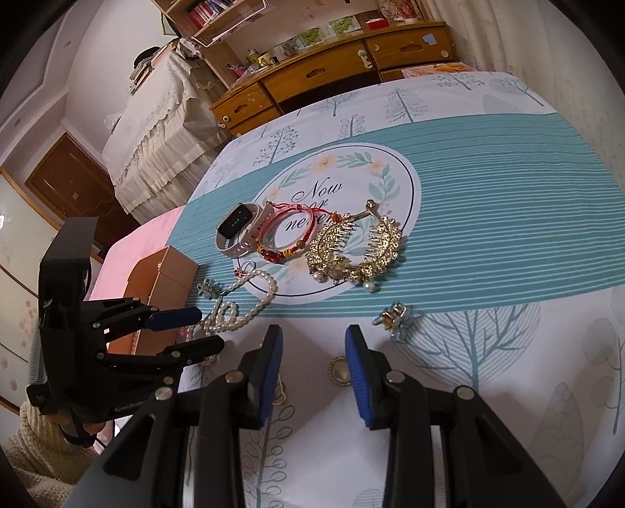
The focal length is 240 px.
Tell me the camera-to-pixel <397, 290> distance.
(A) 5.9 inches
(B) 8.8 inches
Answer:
A
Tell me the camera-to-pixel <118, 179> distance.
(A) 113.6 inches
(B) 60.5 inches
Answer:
B
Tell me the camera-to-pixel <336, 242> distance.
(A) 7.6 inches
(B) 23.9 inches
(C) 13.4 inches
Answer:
A
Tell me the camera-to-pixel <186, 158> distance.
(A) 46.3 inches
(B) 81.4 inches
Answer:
A
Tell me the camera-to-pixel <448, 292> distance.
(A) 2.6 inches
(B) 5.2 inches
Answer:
B
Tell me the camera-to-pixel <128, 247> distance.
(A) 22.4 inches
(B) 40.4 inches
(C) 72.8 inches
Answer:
B
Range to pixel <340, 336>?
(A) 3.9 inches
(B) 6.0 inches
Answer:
B
